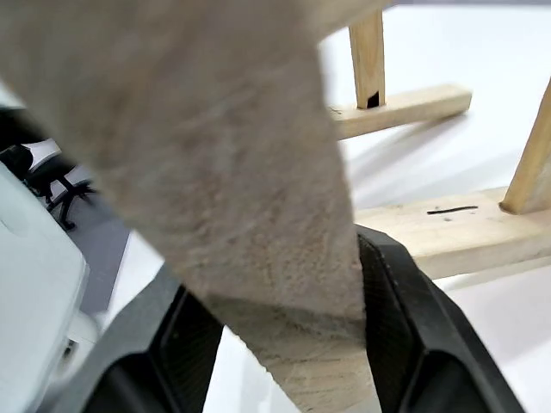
If I'm looking through this camera, how far away is the spot at (434, 187), in centimetres?

19.1

Check which of the spot at (332, 305) and the spot at (368, 72) is farther from the camera.

spot at (368, 72)

Is the spot at (176, 92) or the spot at (368, 101) the nearer one?

spot at (176, 92)

